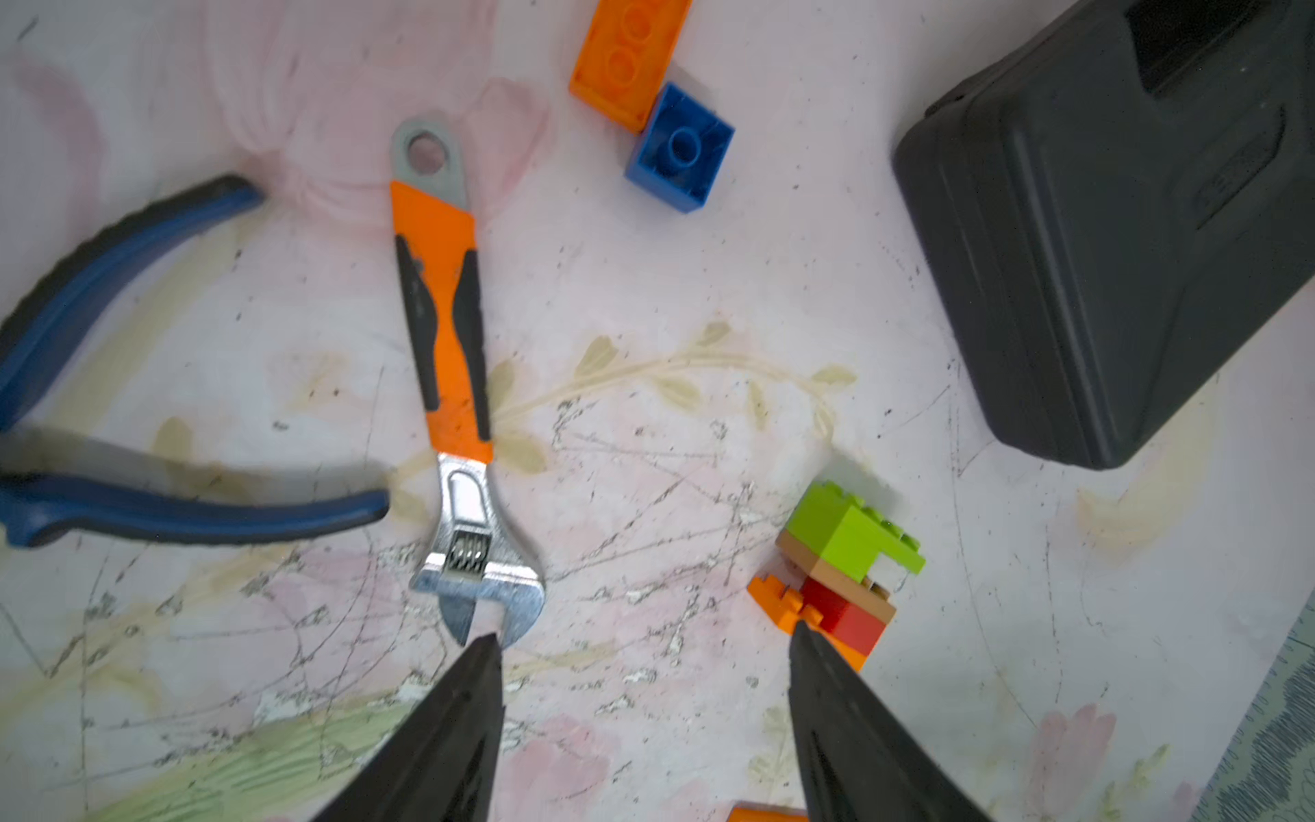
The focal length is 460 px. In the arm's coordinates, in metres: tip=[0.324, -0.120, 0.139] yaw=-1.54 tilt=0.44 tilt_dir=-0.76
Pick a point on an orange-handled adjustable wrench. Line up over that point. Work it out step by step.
Orange-handled adjustable wrench: pixel (455, 400)
Where the gripper would land: (561, 474)
Gap right in the picture: about -0.041 m
Gap up in the picture: about 0.036 m
Picture right, in the arm's axes = (cos(yaw), sin(yaw)) = (cos(-1.54), sin(-1.54)) = (0.031, -1.000)
Picture up, in the arm's axes = (-sin(yaw), cos(yaw)) = (1.000, 0.031)
Move = gap right * picture right + gap up * picture up = -0.041 * (0.031, -1.000) + 0.036 * (1.000, 0.031) = (0.035, 0.042) m
New position = tip + move = (0.324, -0.120) + (0.035, 0.042) = (0.359, -0.078) m
Distance to move = sqrt(0.035^2 + 0.042^2) = 0.055 m
Already lined up (within 0.02 m)? 0.055 >= 0.02, so no
